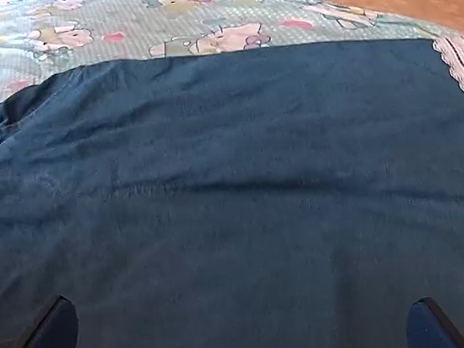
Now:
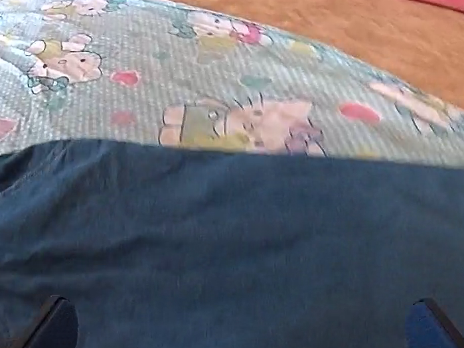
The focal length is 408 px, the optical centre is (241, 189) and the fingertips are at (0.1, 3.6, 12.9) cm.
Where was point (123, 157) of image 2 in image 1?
[127, 67]
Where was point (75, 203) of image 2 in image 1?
[96, 98]
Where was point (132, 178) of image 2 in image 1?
[135, 79]
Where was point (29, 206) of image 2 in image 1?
[61, 106]
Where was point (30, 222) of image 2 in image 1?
[63, 114]
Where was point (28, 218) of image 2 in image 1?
[62, 112]
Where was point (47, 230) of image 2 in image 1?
[77, 116]
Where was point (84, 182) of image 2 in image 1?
[101, 85]
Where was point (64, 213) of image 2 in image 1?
[88, 105]
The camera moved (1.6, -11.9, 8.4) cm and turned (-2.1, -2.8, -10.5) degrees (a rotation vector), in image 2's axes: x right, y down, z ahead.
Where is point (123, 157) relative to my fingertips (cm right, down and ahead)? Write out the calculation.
In image 1: (127, 67)
Lens distortion: too large to triangulate
Estimated depth ≈ 27.0 cm
Right of the camera ≈ -8.1 cm
Down from the camera ≈ -2.2 cm
Offset = (right, down, depth) - fingertips = (-8.1, -2.2, 27.0) - (0.1, 3.6, 12.9) = (-8.2, -5.8, 14.1) cm
If I closed now, would that point be between the fingertips? no
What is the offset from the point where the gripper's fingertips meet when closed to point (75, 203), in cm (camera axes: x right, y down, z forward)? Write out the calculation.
In image 1: (96, 98)
Lens distortion: too large to triangulate
Estimated depth ≈ 24.6 cm
Right of the camera ≈ -10.7 cm
Down from the camera ≈ 0.9 cm
Offset = (right, down, depth) - fingertips = (-10.7, 0.9, 24.6) - (0.1, 3.6, 12.9) = (-10.8, -2.7, 11.7) cm
If I closed now, would that point be between the fingertips? no
